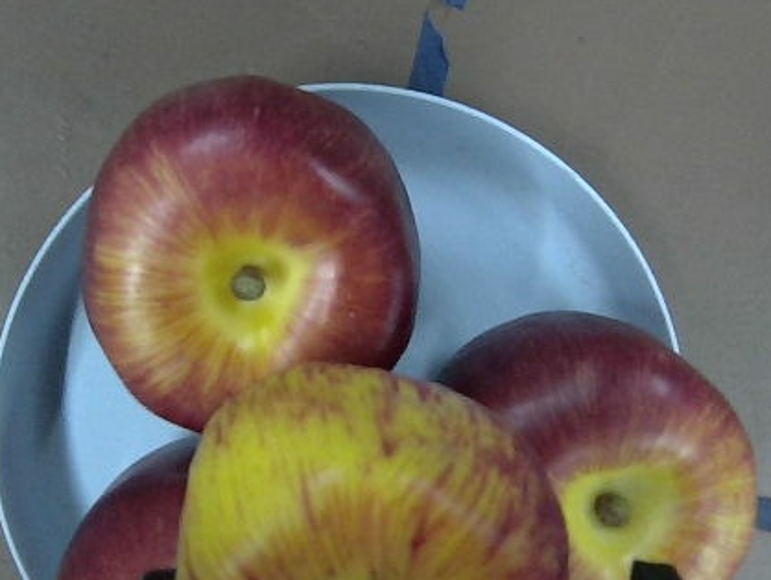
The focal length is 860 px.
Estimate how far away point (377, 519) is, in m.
0.12
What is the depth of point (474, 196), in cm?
23.2
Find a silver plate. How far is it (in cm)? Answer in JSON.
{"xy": [519, 241], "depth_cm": 23.5}
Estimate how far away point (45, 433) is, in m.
0.23
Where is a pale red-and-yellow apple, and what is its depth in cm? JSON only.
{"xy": [371, 579], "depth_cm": 11.8}
